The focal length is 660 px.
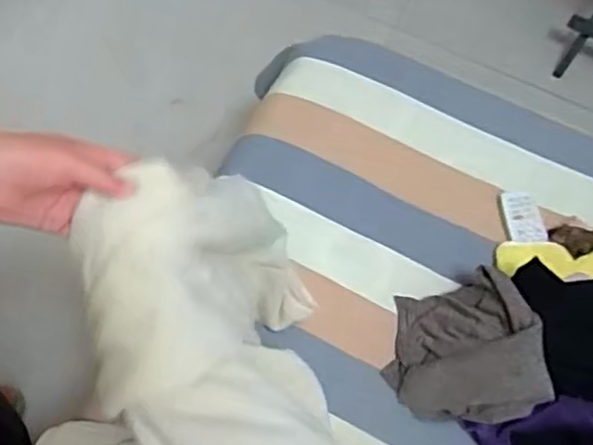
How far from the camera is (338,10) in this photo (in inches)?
69.82

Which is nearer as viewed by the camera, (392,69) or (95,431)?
(95,431)

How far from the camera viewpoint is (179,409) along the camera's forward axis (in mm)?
445

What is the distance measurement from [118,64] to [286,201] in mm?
852

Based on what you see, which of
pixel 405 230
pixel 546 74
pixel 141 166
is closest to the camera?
pixel 141 166

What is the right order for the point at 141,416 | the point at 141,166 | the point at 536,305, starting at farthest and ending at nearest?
the point at 536,305, the point at 141,166, the point at 141,416

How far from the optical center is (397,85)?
1066 mm

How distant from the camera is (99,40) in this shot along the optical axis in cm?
161.2

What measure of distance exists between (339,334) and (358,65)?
0.439 metres

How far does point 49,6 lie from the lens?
1586mm

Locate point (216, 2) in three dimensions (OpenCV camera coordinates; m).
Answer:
(-0.213, -0.568, 1.737)

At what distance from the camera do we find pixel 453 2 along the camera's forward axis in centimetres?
197.4

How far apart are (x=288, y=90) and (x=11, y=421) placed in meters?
0.711

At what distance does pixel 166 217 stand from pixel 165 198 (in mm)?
14

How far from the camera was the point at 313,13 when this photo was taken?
1.768 meters

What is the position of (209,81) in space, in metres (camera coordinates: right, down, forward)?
(-0.220, -0.347, 1.647)

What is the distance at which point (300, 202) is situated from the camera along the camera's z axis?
0.956 meters

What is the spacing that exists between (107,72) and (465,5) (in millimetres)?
1024

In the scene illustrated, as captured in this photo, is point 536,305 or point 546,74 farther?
point 546,74

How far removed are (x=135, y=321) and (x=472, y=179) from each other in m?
0.682

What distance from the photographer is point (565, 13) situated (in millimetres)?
1941

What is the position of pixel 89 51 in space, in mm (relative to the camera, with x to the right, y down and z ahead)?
(-508, -419, 1592)

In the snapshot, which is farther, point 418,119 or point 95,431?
point 418,119
